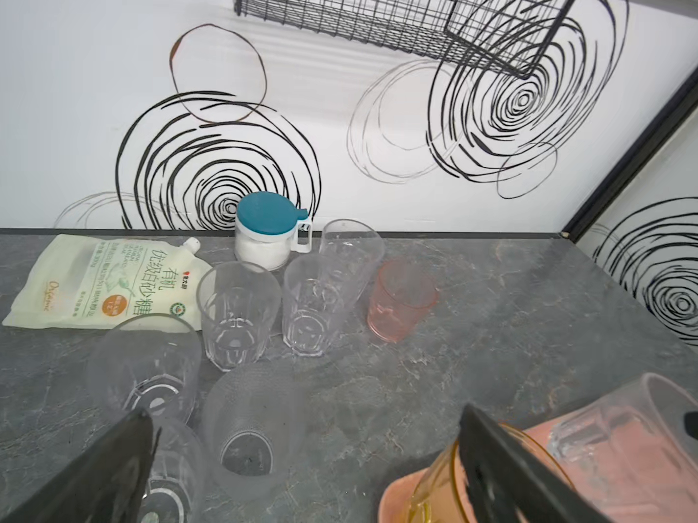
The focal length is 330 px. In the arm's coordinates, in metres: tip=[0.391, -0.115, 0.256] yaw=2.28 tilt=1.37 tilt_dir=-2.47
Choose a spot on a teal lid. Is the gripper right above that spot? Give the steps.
Teal lid: at (269, 214)
Going straight down, the gripper lands: below the image
Offset right in the image ≈ -0.016 m
Offset up in the image ≈ 0.326 m
Image right, in the arm's axes = (cos(yaw), sin(yaw)) = (cos(2.28), sin(2.28)) = (-0.651, 0.759)
Image up, in the arm's axes = (-sin(yaw), cos(yaw)) = (-0.759, -0.651)
Move = offset right × image right + offset up × image up = -0.016 × (-0.651, 0.759) + 0.326 × (-0.759, -0.651) = (-0.237, -0.224) m
New position = tip + move = (0.391, -0.115) + (-0.237, -0.224) = (0.154, -0.339) m
Length of the move = √((-0.237)² + (-0.224)²) = 0.326 m
Lined up (within 0.02 m)? 0.326 ≥ 0.02, so no
